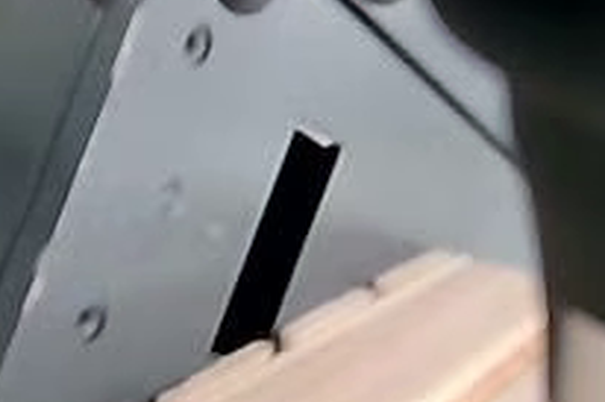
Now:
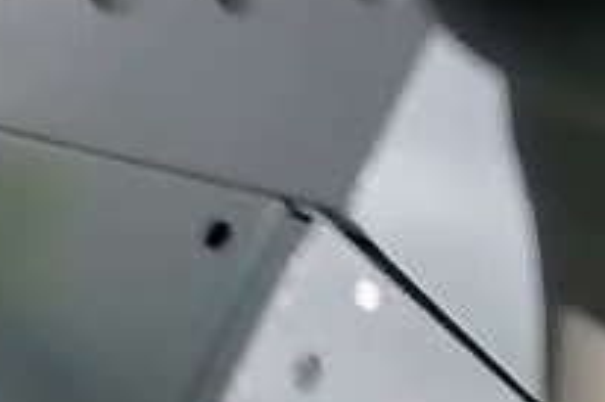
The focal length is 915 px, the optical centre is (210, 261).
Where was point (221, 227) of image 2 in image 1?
out of view
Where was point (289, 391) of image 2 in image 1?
[179, 62]
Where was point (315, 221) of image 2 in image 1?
out of view
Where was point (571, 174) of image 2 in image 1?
on the gripper
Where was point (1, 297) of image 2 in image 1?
out of view
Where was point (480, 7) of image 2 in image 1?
on the gripper
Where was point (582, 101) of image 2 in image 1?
on the gripper
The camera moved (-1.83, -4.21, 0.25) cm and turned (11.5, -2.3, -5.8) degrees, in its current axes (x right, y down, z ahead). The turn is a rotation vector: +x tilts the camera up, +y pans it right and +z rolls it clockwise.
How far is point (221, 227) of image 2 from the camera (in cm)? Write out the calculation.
Match in image 1: out of view, so can't triangulate
Estimated depth: about 30.5 cm
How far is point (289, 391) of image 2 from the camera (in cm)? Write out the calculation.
Match in image 1: (179, 62)
Lens distortion: small
With the camera's turn undone = (179, 62) rotated by (-11.5, 2.3, 5.8) degrees = (227, 248)
Disparity in y = 248 - 391 = -143 px
Pixels from centre = 248 - 261 = -13 px
Depth = (focal length * move down - pixels from centre * move ahead) / disparity = (915 * (-4.21) - (-13) * 0.25) / (-143) = (-3852.15 - (-3.25)) / (-143) = -3848.9 / (-143) = 26.9 cm
